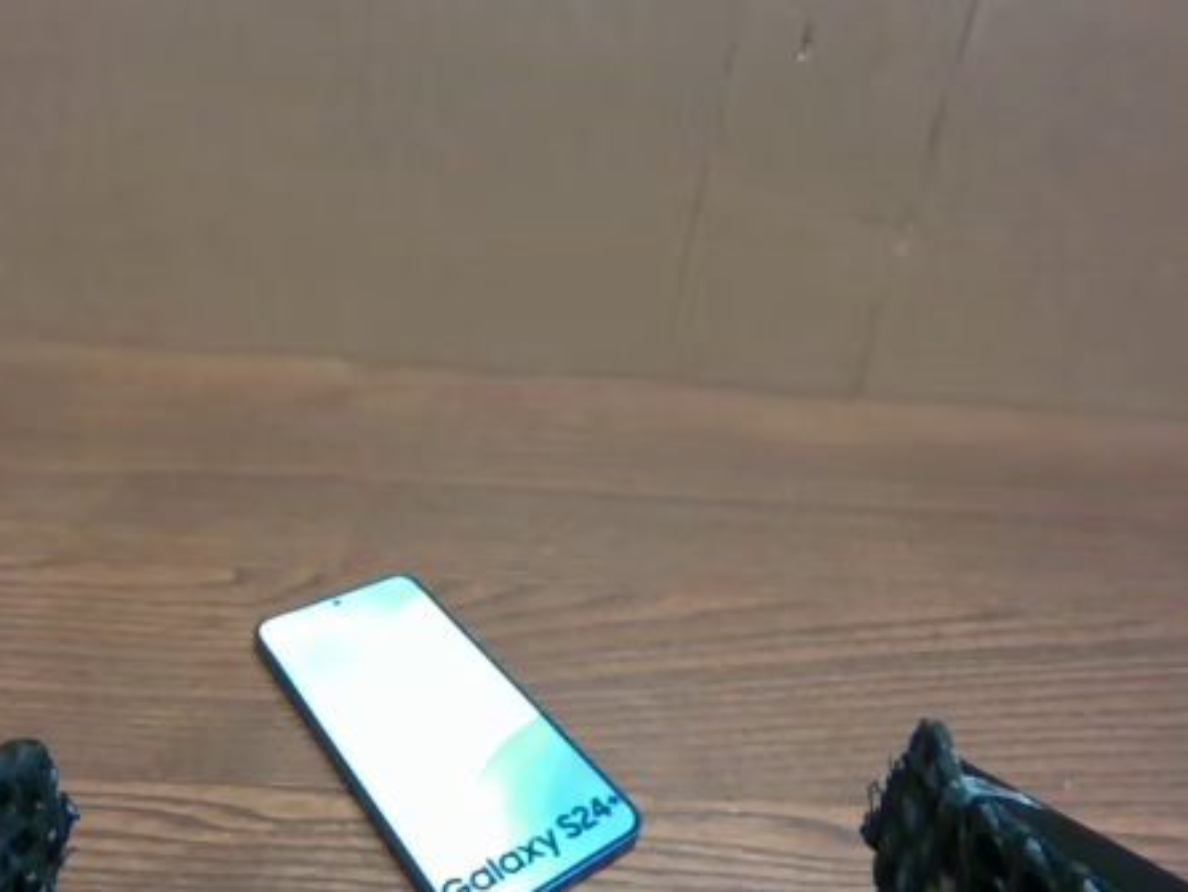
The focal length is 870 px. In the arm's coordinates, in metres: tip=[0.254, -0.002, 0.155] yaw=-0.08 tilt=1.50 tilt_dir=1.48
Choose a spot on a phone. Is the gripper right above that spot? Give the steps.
Phone: pixel (500, 813)
Where the gripper would land: below the image
Offset right in the image ≈ 0.020 m
Offset up in the image ≈ 0.126 m
Image right, in the arm's axes = (cos(yaw), sin(yaw)) = (cos(-0.08), sin(-0.08)) = (0.997, -0.080)
Image up, in the arm's axes = (-sin(yaw), cos(yaw)) = (0.080, 0.997)
Move = offset right × image right + offset up × image up = 0.020 × (0.997, -0.080) + 0.126 × (0.080, 0.997) = (0.030, 0.124) m
Goal = tip + move = (0.254, -0.002) + (0.030, 0.124) = (0.284, 0.122) m
Distance to move = √(0.030² + 0.124²) = 0.128 m
Lined up (within 0.02 m)? 0.128 ≥ 0.02, so no
